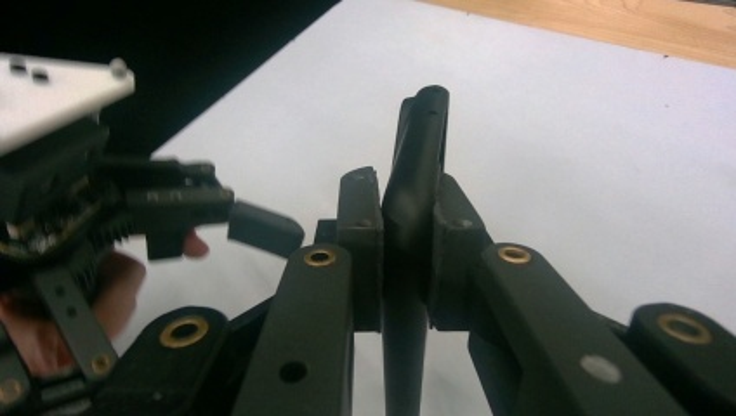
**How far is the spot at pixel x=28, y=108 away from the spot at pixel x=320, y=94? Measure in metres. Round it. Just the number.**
0.33

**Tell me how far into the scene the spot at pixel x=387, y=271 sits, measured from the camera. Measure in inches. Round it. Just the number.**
3

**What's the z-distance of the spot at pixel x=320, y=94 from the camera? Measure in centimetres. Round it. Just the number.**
43

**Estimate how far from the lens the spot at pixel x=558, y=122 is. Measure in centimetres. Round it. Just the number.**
31

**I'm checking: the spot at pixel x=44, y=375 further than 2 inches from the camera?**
Yes

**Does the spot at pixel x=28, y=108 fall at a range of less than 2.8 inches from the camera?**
No

